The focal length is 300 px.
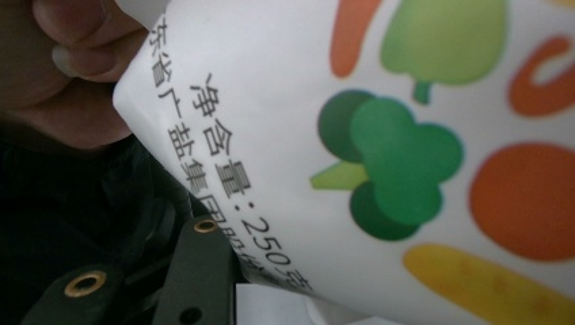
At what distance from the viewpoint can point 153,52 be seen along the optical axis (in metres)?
0.067

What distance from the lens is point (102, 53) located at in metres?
0.104

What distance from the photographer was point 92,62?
10.4cm
